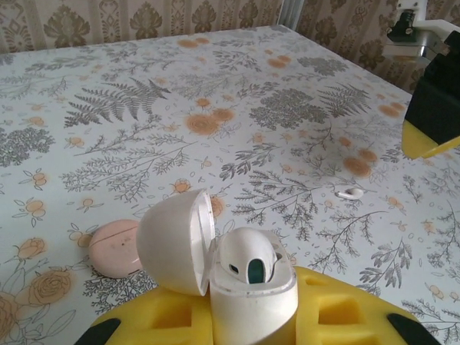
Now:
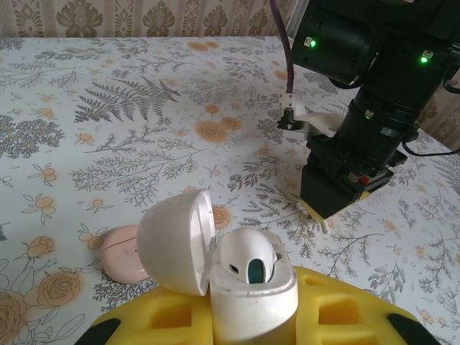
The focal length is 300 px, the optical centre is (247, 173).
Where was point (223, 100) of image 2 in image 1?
[214, 92]
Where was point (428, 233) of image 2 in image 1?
[437, 206]
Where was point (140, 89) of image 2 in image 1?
[129, 90]
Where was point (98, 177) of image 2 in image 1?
[88, 177]
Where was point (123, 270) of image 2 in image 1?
[110, 264]
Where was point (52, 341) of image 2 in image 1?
[43, 338]
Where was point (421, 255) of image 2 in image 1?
[429, 229]
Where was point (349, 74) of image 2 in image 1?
moved
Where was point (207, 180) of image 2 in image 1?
[198, 171]
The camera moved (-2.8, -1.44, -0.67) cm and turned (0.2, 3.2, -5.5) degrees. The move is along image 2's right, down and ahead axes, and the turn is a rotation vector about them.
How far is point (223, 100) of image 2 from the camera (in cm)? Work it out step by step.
Match in image 1: (214, 92)
Lens distortion: small
Corrected for the turn = (214, 92) rotated by (-0.2, -3.2, 5.5) degrees = (205, 89)
Disparity in x = 205 - 223 = -18 px
Pixels from centre = 205 - 247 = -42 px
Depth = (focal length * move right - pixels from centre * move ahead) / disparity = (300 * (-2.8) - (-42) * (-0.67)) / (-18) = (-840 - 28.14) / (-18) = -868.14 / (-18) = 48.2 cm
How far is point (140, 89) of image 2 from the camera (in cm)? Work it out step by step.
Match in image 1: (129, 90)
Lens distortion: small
Corrected for the turn = (129, 90) rotated by (-0.2, -3.2, 5.5) degrees = (118, 77)
Disparity in x = 118 - 140 = -22 px
Pixels from centre = 118 - 247 = -129 px
Depth = (focal length * move right - pixels from centre * move ahead) / disparity = (300 * (-2.8) - (-129) * (-0.67)) / (-22) = (-840 - 86.43) / (-22) = -926.43 / (-22) = 42.1 cm
